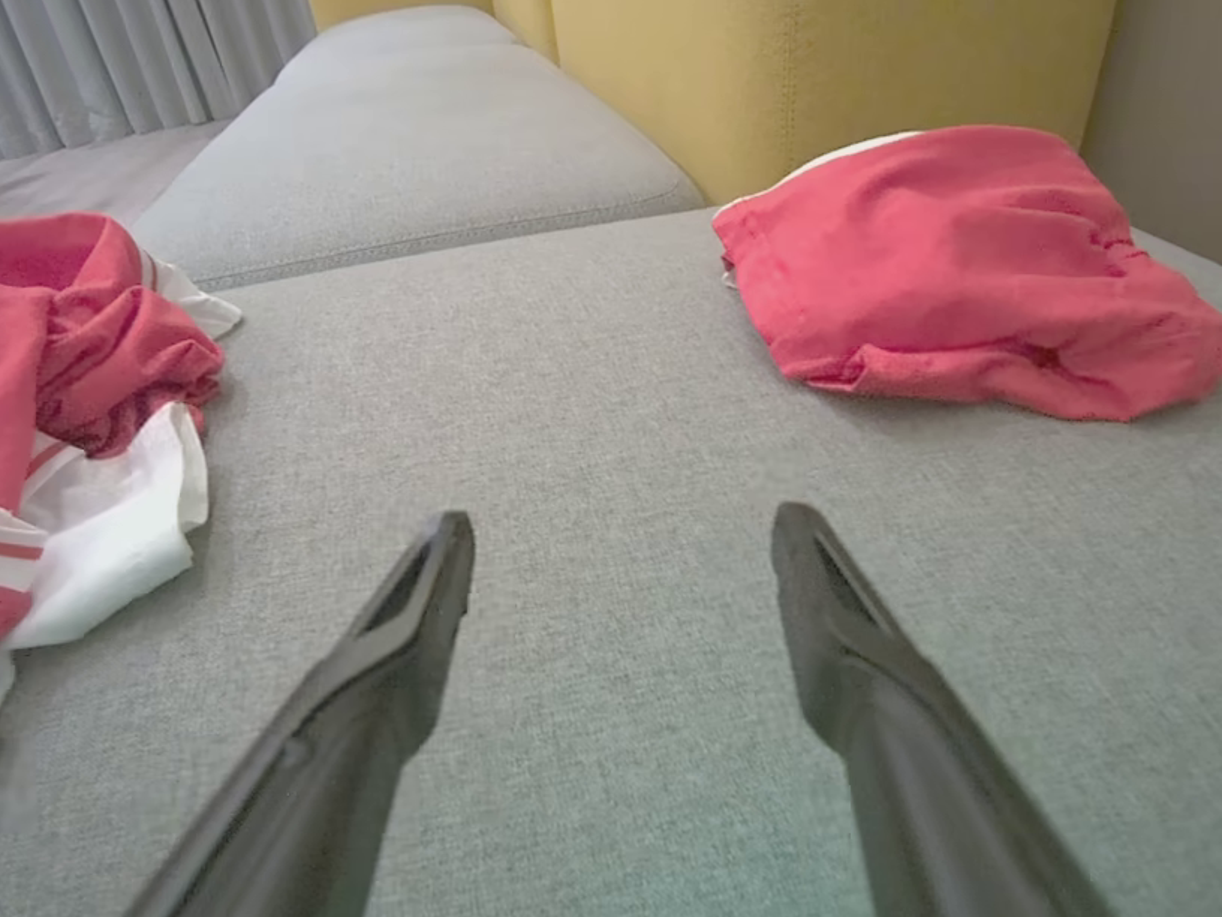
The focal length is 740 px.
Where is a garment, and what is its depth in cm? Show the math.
Position in the image: (941, 265)
Edge pixels: (717, 234), (1193, 291)
Apparent size = √((1193 − 717)² + (291 − 234)²) = 479 px
True size ≈ 18.0 cm
Depth = focal length × true size / apparent size = 740 × 18.0 / 479 = 27.8 cm
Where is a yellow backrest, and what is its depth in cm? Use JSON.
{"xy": [800, 14], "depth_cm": 53.8}
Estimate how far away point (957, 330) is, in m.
0.252
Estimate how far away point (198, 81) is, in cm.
313.0
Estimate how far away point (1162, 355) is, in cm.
24.5
